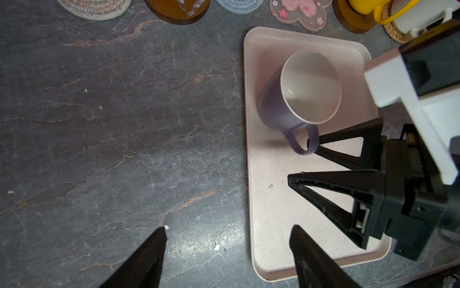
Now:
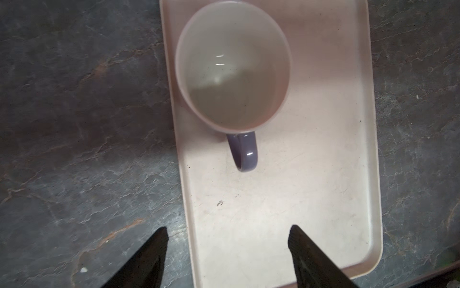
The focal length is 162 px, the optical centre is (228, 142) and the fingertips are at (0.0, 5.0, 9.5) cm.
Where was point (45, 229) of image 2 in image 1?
[143, 189]
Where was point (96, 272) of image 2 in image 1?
[175, 230]
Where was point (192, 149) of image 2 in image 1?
[254, 142]
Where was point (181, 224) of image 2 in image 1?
[241, 199]
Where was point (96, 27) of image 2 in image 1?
[198, 52]
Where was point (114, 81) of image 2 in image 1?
[205, 88]
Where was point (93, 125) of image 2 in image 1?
[188, 116]
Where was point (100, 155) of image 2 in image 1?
[190, 138]
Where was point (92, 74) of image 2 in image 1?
[192, 82]
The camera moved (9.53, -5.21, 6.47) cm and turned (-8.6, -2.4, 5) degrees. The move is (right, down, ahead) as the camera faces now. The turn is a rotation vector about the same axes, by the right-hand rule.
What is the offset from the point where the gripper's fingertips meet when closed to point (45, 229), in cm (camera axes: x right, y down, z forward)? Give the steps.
In image 1: (143, 189)
Lens distortion: small
Corrected for the turn = (143, 189) rotated by (8.6, 2.4, -5) degrees = (157, 169)
Shift in x = 157 - 45 = 112 px
Pixels from centre = 157 - 228 = -71 px
Depth = (focal length · move right - pixels from centre · move ahead) / shift = (162 · 9.53 - (-71) · 6.47) / 112 = (1543.86 - (-459.37)) / 112 = 2003.23 / 112 = 17.9 cm
Right of the camera ≈ -20.4 cm
Down from the camera ≈ 9.0 cm
From the fingertips = (right, down, depth) - fingertips = (-20.4, 9.0, 17.9) - (0.0, 5.0, 9.5) = (-20.4, 4.0, 8.4) cm
If I closed now, would that point be between the fingertips? no
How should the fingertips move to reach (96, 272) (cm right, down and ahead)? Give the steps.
In image 1: (175, 230)
Lens distortion: small
Corrected for the turn = (175, 230) rotated by (8.6, 2.4, -5) degrees = (192, 203)
Shift in x = 192 - 96 = 96 px
Pixels from centre = 192 - 228 = -36 px
Depth = (focal length · move right - pixels from centre · move ahead) / shift = (162 · 9.53 - (-36) · 6.47) / 96 = (1543.86 - (-232.92)) / 96 = 1776.78 / 96 = 18.5 cm
Right of the camera ≈ -15.2 cm
Down from the camera ≈ 13.9 cm
From the fingertips = (right, down, depth) - fingertips = (-15.2, 13.9, 18.5) - (0.0, 5.0, 9.5) = (-15.2, 8.9, 9.0) cm
If I closed now, would that point be between the fingertips? no
